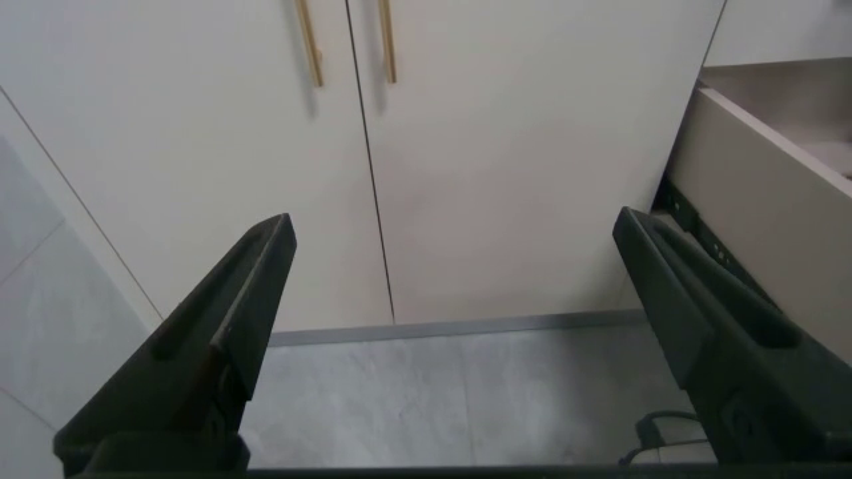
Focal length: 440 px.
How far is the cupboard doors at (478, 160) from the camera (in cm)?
58.5
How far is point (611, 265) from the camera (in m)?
0.705
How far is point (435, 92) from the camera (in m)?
0.496
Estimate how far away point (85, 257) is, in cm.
60.4
